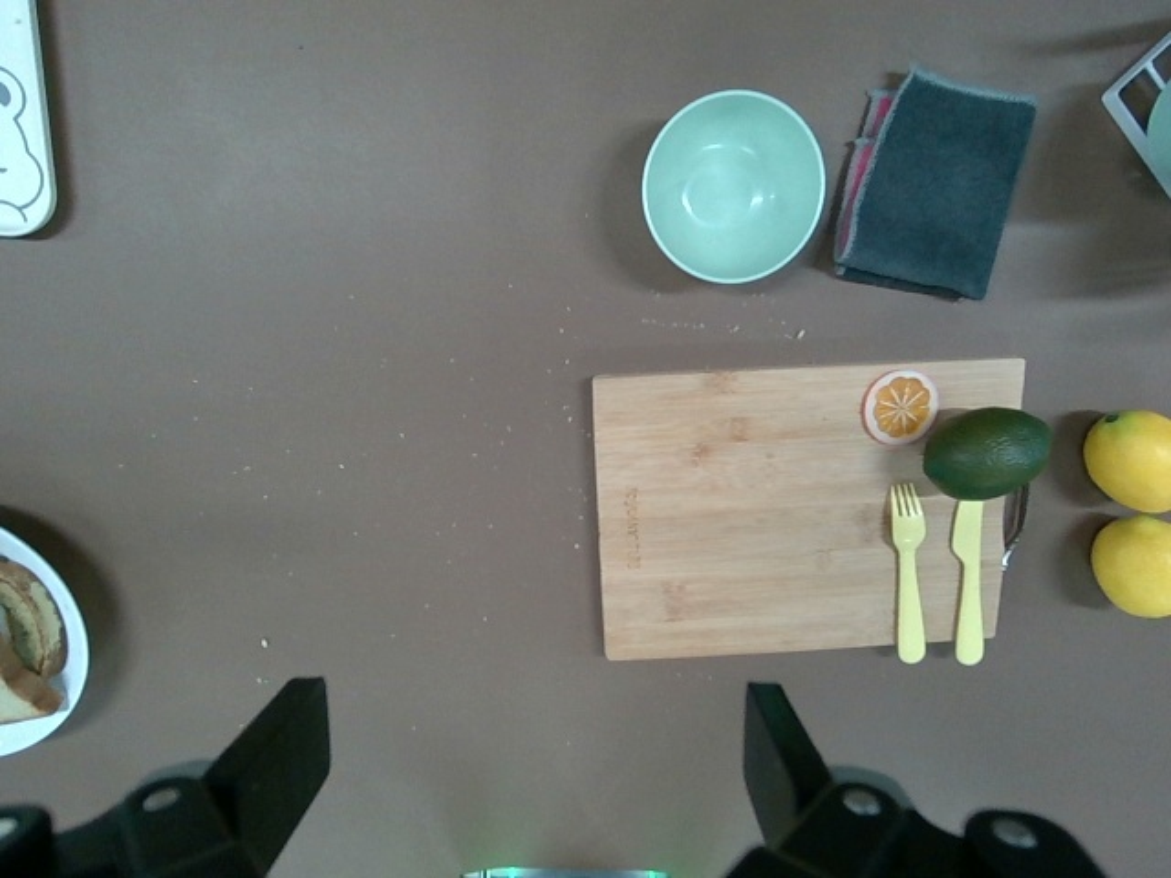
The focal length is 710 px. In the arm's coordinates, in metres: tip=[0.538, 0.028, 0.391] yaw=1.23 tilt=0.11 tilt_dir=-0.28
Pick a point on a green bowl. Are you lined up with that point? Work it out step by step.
Green bowl: pixel (734, 174)
Going straight down, the gripper lands at: (567, 404)
Error right in the image: about 0.122 m
Error up in the image: about 0.165 m
Image right, in the arm's axes = (cos(yaw), sin(yaw)) = (cos(1.23), sin(1.23)) = (0.334, 0.942)
Image up, in the arm's axes = (-sin(yaw), cos(yaw)) = (-0.942, 0.334)
Move = error right * image right + error up * image up = 0.122 * (0.334, 0.942) + 0.165 * (-0.942, 0.334) = (-0.115, 0.170) m
Goal = tip + move = (0.538, 0.028) + (-0.115, 0.170) = (0.423, 0.198) m
Length of the move = sqrt((-0.115)^2 + 0.170^2) = 0.205 m
Lined up (within 0.02 m)? 0.205 >= 0.02, so no
